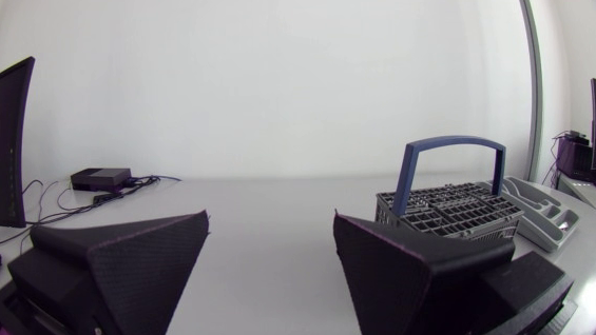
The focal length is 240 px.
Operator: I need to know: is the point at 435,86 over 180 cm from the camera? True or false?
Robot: false
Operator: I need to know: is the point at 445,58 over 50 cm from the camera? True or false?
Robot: true
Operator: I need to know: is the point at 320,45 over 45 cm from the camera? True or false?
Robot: true
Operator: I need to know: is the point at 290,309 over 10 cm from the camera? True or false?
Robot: true
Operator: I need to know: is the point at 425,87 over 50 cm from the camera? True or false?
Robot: true
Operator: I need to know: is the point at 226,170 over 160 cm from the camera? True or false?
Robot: false
